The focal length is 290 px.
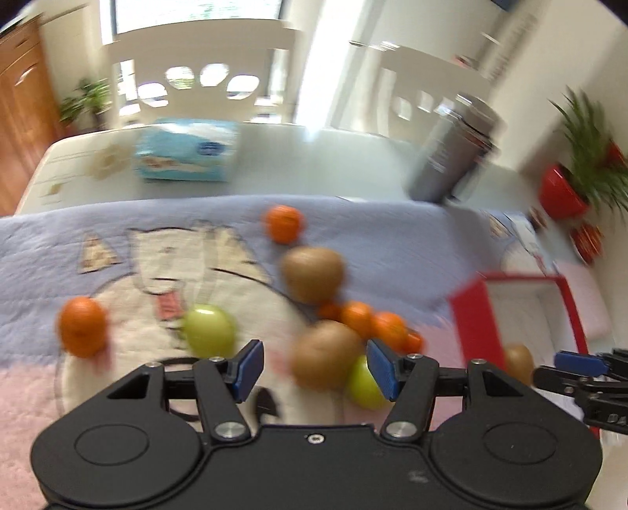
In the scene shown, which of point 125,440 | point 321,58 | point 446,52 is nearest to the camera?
point 125,440

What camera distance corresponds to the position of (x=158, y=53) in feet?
1.145

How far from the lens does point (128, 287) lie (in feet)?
0.856

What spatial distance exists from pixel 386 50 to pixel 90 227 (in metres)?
0.587

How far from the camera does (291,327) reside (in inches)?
11.28

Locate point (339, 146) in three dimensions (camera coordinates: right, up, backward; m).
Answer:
(0.041, 0.224, -0.473)

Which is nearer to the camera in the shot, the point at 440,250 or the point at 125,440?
the point at 125,440

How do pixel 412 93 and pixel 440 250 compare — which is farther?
pixel 412 93

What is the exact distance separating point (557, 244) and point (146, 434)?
79.4 centimetres

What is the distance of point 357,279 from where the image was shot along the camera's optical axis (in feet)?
1.081

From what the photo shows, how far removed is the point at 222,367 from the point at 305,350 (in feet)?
0.476

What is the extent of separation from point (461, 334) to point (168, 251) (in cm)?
34.9

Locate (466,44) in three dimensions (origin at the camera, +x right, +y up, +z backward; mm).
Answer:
(519, 799, -671)

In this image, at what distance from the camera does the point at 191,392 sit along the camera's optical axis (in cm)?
9.2

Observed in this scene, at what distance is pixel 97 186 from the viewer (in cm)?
33.3

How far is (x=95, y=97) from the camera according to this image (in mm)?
1066

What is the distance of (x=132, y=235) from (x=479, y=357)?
0.412 metres

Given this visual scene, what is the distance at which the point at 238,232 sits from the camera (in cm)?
31.6

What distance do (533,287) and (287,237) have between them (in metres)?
0.366

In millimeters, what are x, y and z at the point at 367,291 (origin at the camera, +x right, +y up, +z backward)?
(58, -17, -326)

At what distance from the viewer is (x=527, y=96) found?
524mm

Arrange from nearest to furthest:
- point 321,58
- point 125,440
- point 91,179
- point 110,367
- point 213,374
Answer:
point 125,440, point 213,374, point 110,367, point 91,179, point 321,58

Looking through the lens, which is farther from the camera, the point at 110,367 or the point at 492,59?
the point at 492,59
